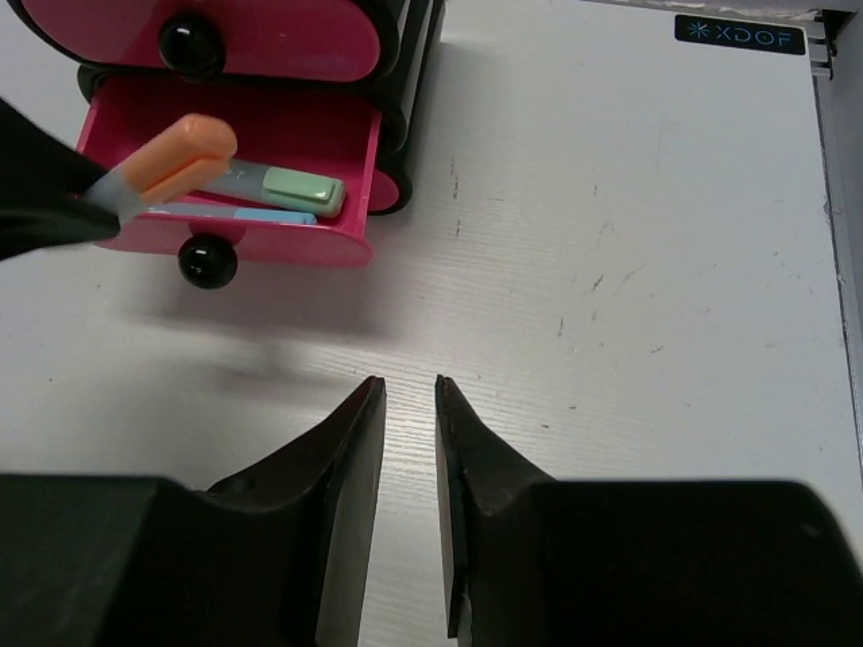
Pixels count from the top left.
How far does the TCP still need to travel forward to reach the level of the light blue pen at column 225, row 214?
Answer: Still 6.1 in.
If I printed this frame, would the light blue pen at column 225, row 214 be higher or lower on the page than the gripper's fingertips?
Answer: The light blue pen at column 225, row 214 is higher in the frame.
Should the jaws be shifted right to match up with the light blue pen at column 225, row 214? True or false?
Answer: False
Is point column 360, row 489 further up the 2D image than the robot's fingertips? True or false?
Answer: False.
